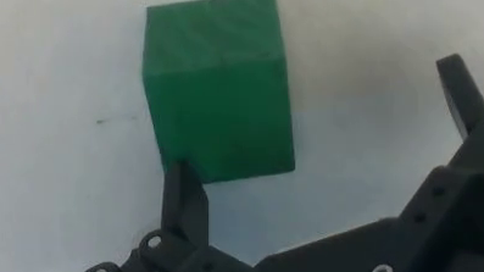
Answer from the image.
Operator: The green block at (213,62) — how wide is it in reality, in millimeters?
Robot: 47 millimeters
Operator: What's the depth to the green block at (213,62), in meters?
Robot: 0.244 meters
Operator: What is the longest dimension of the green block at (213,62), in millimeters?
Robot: 67 millimeters
